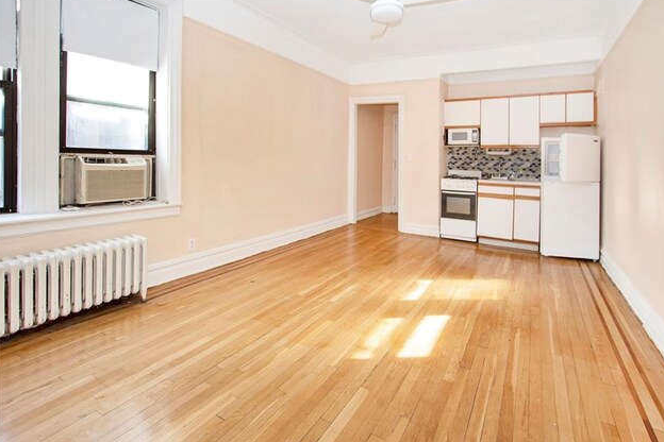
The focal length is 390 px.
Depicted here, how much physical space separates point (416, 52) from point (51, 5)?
15.8 ft

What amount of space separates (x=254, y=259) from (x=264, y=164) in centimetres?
124

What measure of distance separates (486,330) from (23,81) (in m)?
3.78

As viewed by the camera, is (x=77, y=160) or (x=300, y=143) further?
(x=300, y=143)

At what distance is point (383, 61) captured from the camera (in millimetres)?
6634

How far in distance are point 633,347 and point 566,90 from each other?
177 inches

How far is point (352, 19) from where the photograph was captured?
4.82m

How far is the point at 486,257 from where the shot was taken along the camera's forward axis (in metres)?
5.13

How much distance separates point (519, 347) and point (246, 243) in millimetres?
3252

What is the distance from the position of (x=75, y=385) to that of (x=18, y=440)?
43cm

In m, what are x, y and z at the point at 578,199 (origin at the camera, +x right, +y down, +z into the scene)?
(3.11, -0.28, 4.90)

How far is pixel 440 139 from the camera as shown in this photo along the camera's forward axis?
6.31 meters

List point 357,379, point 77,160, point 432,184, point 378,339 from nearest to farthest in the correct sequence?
1. point 357,379
2. point 378,339
3. point 77,160
4. point 432,184

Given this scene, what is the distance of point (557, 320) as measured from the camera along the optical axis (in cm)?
309

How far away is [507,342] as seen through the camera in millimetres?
2694

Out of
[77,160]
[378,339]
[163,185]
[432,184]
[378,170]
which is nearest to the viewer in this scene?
[378,339]

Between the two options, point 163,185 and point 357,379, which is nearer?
point 357,379

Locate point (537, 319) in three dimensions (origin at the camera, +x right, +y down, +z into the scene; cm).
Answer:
(164, 78, 310)

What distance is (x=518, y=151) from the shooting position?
6153mm

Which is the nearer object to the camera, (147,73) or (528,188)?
(147,73)

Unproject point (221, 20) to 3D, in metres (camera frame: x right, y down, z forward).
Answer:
(-1.19, -2.17, 4.23)

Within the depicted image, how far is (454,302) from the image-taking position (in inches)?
137

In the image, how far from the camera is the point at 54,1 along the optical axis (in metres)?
2.91
